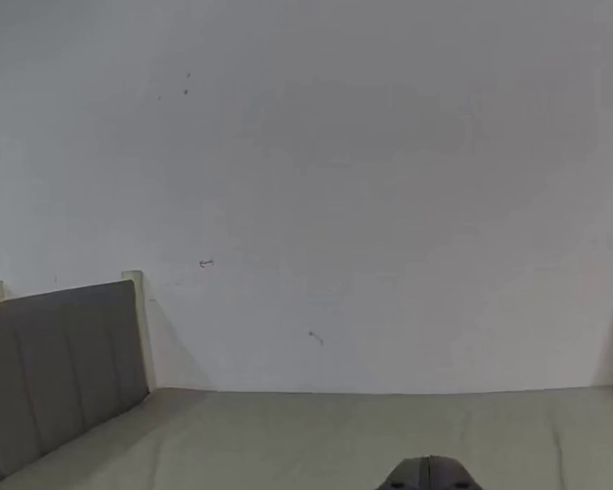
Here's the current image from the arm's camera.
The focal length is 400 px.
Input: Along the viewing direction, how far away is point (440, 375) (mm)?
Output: 1025 mm
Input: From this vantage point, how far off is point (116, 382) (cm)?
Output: 109.0 cm
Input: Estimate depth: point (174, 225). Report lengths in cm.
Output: 126.0 cm
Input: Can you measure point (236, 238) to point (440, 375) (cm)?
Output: 70.3 cm
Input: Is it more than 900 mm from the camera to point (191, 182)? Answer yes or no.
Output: Yes
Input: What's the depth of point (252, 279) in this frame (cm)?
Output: 118.2 cm
